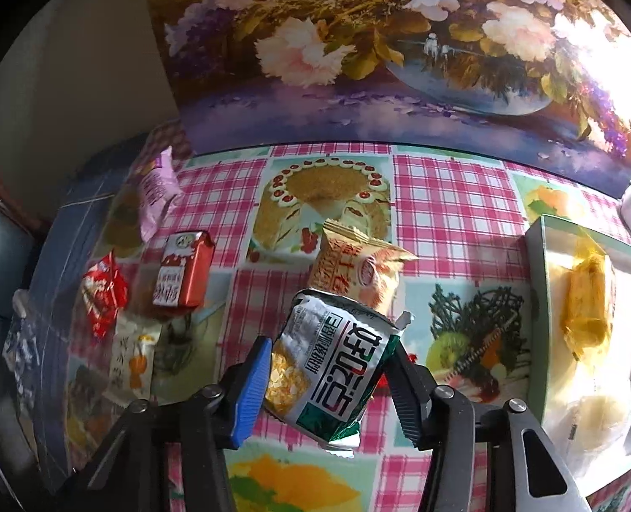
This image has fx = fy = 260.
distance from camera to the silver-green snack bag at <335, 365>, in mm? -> I'd say 95 mm.
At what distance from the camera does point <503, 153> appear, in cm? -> That's 20.1 cm.
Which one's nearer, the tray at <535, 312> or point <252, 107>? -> The tray at <535, 312>, by the look of it.
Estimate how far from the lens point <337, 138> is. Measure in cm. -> I'd say 24.3 cm.
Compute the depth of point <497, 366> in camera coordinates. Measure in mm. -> It's about 134 mm away.
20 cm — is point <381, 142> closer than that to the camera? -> no
